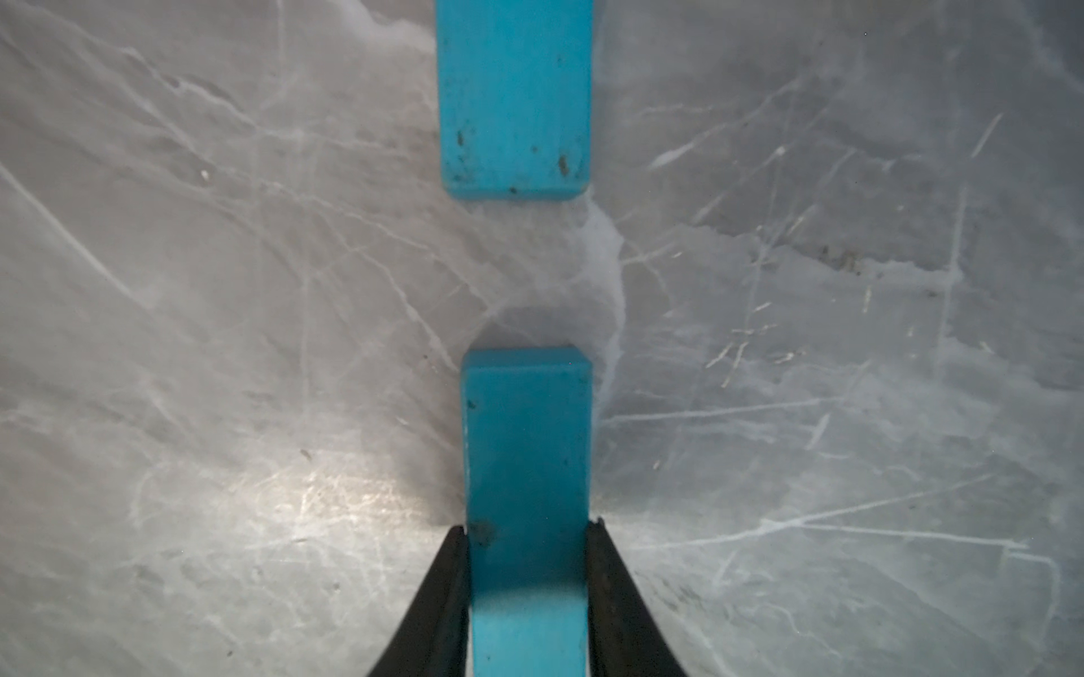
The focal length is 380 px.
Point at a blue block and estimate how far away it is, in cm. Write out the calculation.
Pixel: (514, 48)
Opposite edges: (438, 99), (590, 99)
Apparent size = 590 - 438 = 152 px
Real size ~ 2.9 cm
Depth = focal length * real size / apparent size = 380 * 2.9 / 152 = 7.2 cm
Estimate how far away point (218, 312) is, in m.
0.088
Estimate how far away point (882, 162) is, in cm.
9.8
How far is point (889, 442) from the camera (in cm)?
11.5
